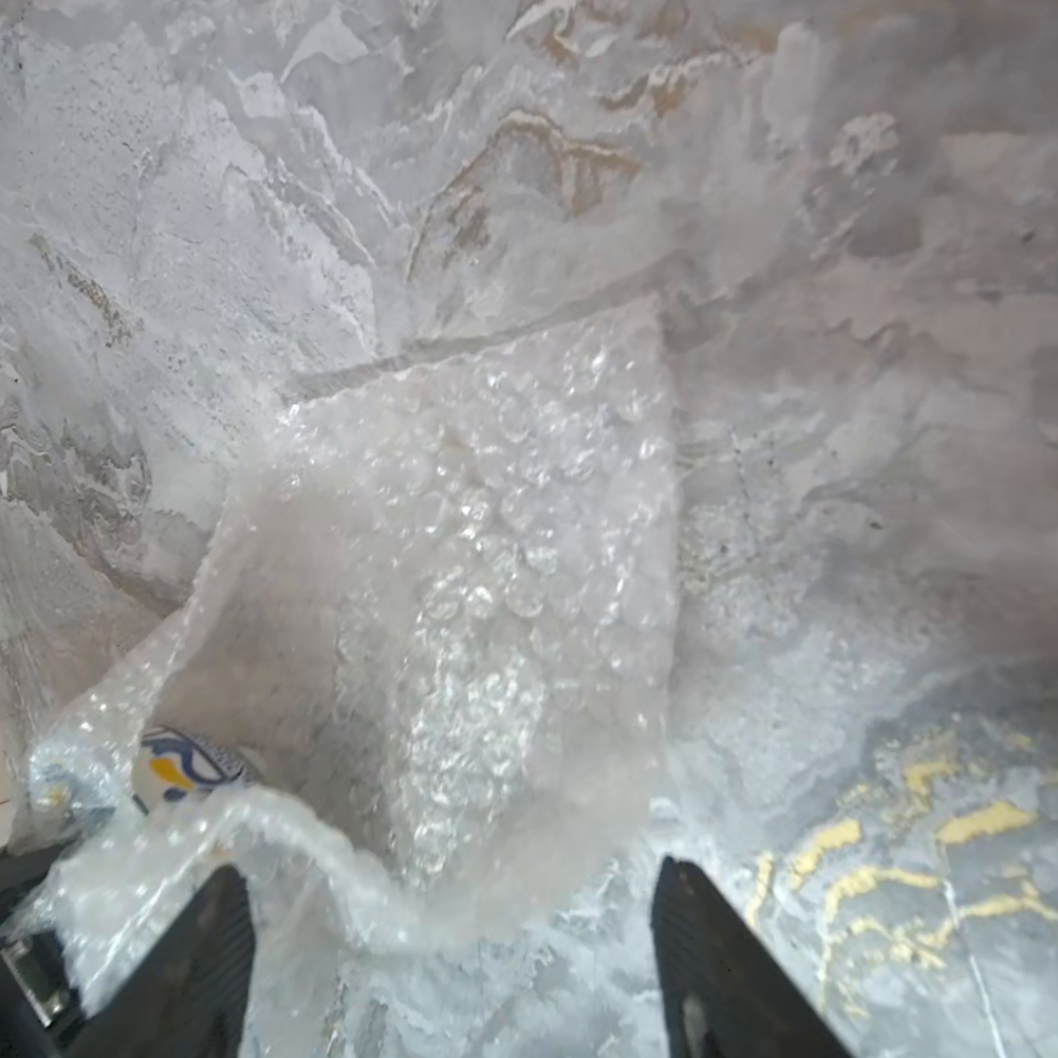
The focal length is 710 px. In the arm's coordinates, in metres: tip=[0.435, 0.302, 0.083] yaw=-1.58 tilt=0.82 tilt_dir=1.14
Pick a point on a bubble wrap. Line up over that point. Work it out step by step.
Bubble wrap: pixel (421, 631)
Spot straight below the gripper: (705, 735)
Gap right in the image ≈ -0.082 m
Gap up in the image ≈ 0.000 m
Image right, in the arm's axes = (cos(yaw), sin(yaw)) = (cos(-1.58), sin(-1.58)) = (-0.009, -1.000)
Image up, in the arm's axes = (-sin(yaw), cos(yaw)) = (1.000, -0.009)
Move = gap right · image right + gap up · image up = -0.082 · (-0.009, -1.000) + 0.000 · (1.000, -0.009) = (0.001, 0.082) m
Goal = tip + move = (0.435, 0.302) + (0.001, 0.082) = (0.436, 0.384) m
Length of the move = √(0.001² + 0.082²) = 0.082 m
Lined up before the move (within 0.02 m)? 0.082 ≥ 0.02, so no
